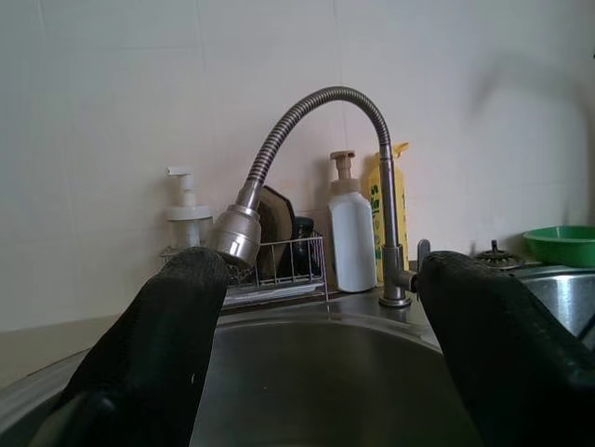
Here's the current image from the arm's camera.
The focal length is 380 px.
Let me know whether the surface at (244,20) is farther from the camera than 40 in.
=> No.
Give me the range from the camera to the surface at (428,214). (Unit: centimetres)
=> 60.0 cm.
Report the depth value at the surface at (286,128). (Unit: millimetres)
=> 344 mm.
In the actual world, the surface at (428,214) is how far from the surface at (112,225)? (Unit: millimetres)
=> 466 mm.
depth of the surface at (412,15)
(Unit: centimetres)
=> 57.2 cm.
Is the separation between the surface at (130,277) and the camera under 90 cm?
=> Yes.
